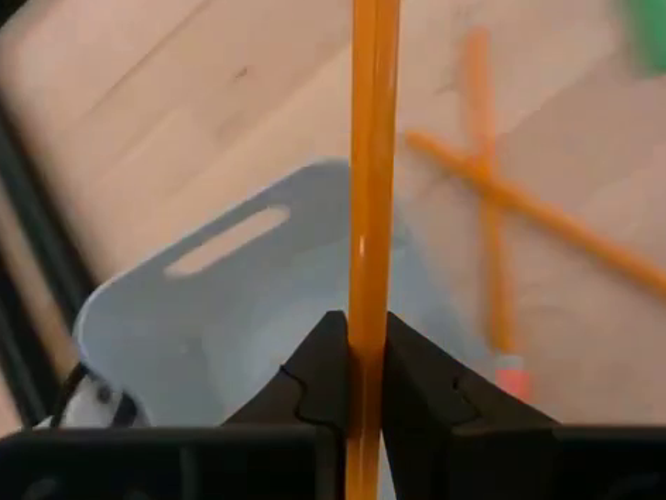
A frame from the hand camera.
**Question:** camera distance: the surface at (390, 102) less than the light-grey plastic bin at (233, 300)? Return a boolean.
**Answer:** true

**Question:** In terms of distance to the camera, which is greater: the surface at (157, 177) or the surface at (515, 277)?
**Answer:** the surface at (157, 177)

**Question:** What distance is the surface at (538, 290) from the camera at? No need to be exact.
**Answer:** approx. 0.21 metres

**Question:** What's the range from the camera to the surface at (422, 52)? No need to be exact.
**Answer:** approx. 0.23 metres

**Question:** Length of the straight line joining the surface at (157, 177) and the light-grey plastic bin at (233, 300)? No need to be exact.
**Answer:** approx. 0.09 metres

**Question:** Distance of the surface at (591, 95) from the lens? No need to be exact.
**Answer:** approx. 0.21 metres

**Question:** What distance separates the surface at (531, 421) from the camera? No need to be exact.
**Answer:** approx. 0.06 metres

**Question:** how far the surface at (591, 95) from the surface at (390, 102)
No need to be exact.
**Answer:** approx. 0.18 metres

